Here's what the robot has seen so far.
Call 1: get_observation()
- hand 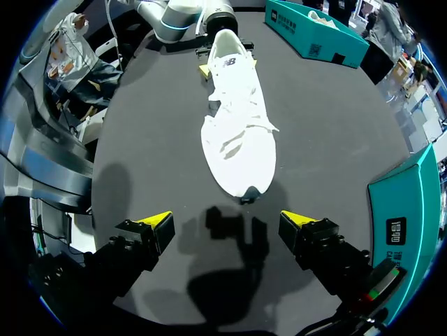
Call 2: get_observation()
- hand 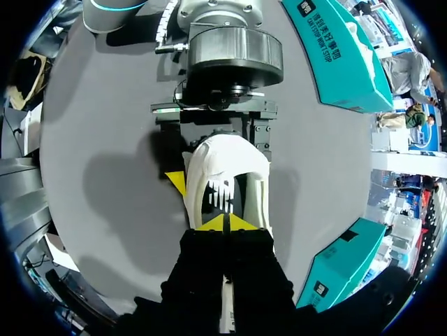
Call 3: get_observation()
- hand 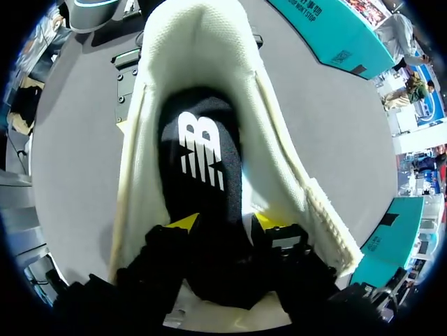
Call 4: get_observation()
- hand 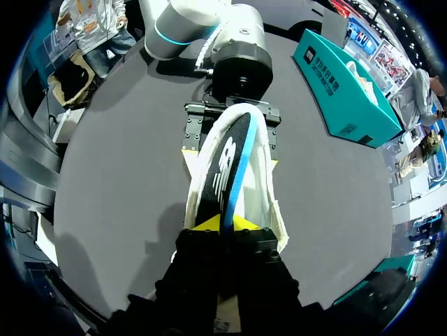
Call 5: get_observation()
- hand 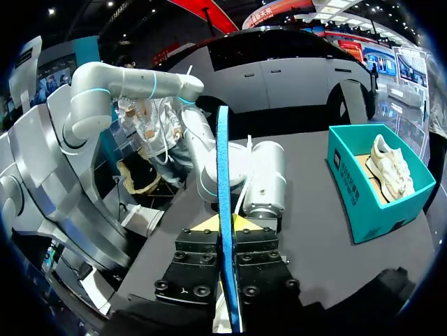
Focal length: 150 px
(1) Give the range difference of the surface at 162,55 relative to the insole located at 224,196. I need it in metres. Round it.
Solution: Roughly 4.35 m farther from the camera.
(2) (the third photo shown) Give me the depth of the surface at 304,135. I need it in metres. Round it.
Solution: Its depth is about 0.17 m.
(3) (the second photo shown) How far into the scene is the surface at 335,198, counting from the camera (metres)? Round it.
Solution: I'd estimate 0.30 m.
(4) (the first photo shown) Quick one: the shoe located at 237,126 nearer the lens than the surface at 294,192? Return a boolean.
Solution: true
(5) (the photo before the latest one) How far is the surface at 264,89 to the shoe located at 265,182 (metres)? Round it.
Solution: 0.11 m
